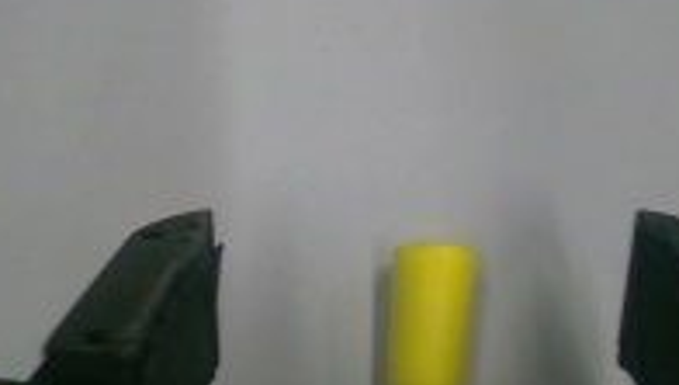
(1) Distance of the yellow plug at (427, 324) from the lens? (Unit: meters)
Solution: Approximately 0.108 meters
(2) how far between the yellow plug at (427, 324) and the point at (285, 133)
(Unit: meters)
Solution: Approximately 0.042 meters
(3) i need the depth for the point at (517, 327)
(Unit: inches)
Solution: Approximately 4.7 inches
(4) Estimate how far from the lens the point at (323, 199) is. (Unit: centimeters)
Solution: Approximately 12.5 centimeters
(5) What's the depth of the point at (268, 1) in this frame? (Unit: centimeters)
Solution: Approximately 13.8 centimeters
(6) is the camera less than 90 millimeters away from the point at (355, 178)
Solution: No
